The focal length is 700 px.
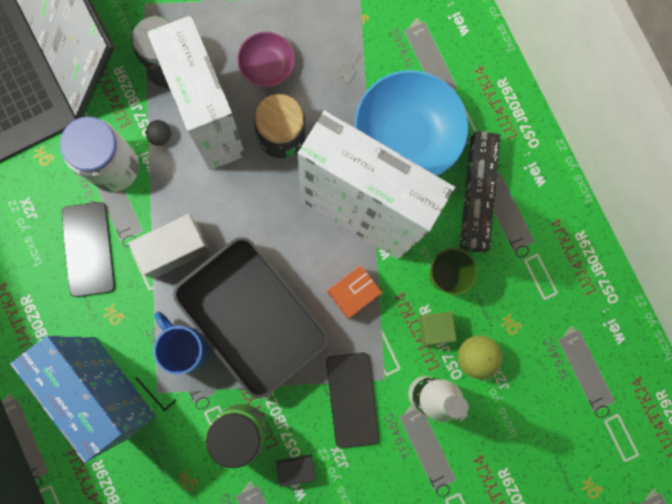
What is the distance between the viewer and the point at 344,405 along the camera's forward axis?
1136 millimetres

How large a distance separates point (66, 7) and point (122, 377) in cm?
57.8

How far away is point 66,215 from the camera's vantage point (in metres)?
1.157

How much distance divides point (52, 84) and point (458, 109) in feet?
2.242

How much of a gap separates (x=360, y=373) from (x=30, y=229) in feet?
1.965

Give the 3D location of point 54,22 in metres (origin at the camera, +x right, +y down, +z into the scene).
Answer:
(-0.446, -0.363, 1.111)

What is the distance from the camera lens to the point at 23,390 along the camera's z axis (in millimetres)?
1125

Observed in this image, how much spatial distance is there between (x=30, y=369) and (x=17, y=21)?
629 millimetres

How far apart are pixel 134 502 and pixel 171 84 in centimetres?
65.7

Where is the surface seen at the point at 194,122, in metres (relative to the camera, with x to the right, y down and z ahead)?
(-0.194, -0.177, 0.964)

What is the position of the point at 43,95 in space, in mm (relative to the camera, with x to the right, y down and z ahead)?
(-493, -262, 1176)

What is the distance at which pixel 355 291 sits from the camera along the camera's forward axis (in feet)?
3.676

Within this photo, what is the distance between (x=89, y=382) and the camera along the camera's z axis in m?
0.941

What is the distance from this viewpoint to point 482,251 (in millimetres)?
1172

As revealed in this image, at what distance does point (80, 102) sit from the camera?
1.137 meters

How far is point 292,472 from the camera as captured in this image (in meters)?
1.093

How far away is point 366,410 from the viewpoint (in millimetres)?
1137
